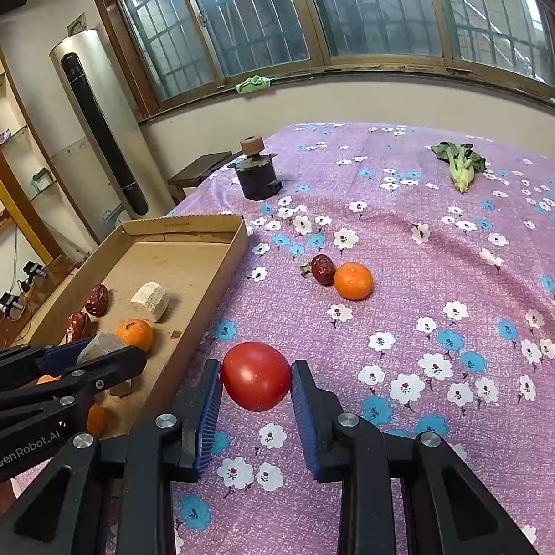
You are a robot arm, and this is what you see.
> Which horizontal direction should the leafy green vegetable be moved so that it is in the centre of the image, not off to one side?
left
> Is the brown knob supposed to come closer to the camera or go farther from the camera to get to the red tomato at (256, 375)?
closer
> Quick check: is the red tomato at (256, 375) too wide for fingers that open to 1 cm?
yes
> in the frame, does the brown knob sit left or right of the leafy green vegetable?
left
> In this photo, would you say the leafy green vegetable is down or up from the red tomato at (256, 375)?
up
> Is the loose date sitting left or right of the tower fan in the photo?
right
